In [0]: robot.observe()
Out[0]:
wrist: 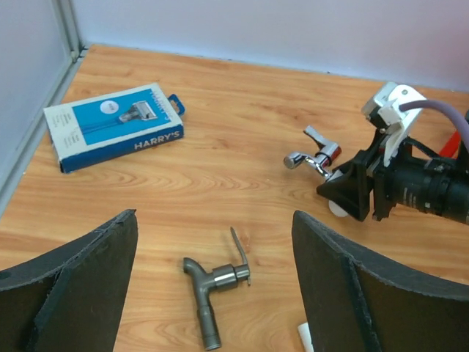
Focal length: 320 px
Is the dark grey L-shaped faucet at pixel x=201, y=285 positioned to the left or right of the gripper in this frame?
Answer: left
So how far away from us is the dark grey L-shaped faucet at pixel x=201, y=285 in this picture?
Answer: 14.4 inches
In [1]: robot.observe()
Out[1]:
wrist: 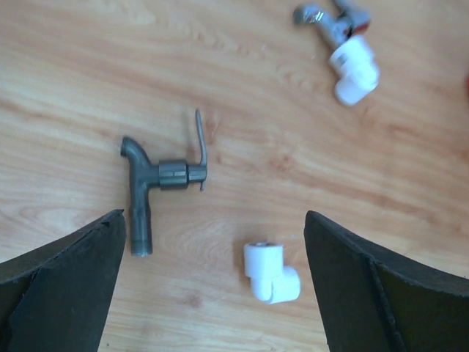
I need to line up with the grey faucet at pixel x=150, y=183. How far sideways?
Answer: 2.3 inches to the left
